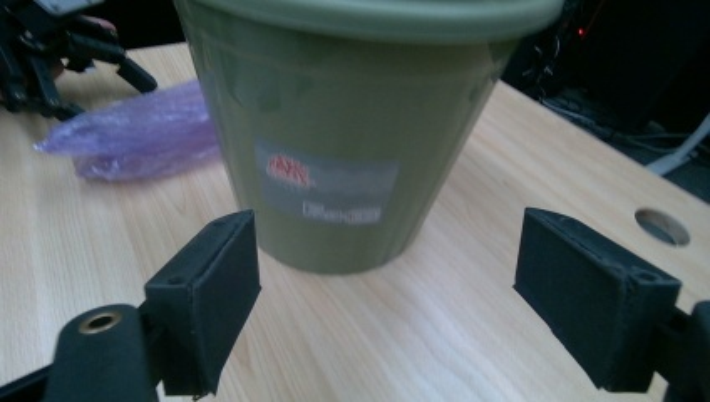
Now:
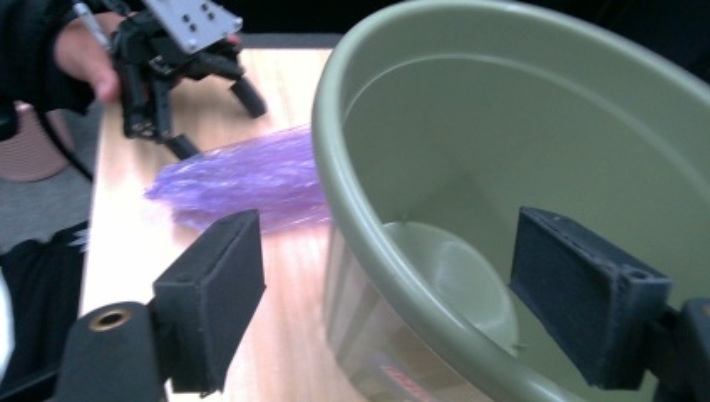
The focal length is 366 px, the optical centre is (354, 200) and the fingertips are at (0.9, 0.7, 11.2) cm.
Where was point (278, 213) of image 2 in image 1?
[182, 150]
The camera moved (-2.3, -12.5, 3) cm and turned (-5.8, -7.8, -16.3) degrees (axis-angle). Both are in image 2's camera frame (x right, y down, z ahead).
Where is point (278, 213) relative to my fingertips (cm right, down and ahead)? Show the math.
Match in image 1: (182, 150)
Lens distortion: small
Corrected for the turn = (182, 150) rotated by (5.8, 7.8, 16.3) degrees = (261, 77)
Parallax in y = 77 - 213 = -136 px
Pixels from centre = 77 - 200 = -123 px
Depth = (focal length × move down - pixels from centre × move ahead) / parallax = (366 × (-12.5) - (-123) × 3) / (-136) = (-4575 - (-369)) / (-136) = -4206 / (-136) = 30.9 cm
Right of the camera = (x - centre x) × depth / focal length = (278 - 354) × 30.9 / 366 = -6.4 cm
Down from the camera = (y - centre y) × depth / focal length = (213 - 200) × 30.9 / 366 = 1.1 cm
Offset = (right, down, depth) - fingertips = (-6.4, 1.1, 30.9) - (0.9, 0.7, 11.2) = (-7.3, 0.4, 19.7) cm
If I closed now, would that point be between the fingertips? no
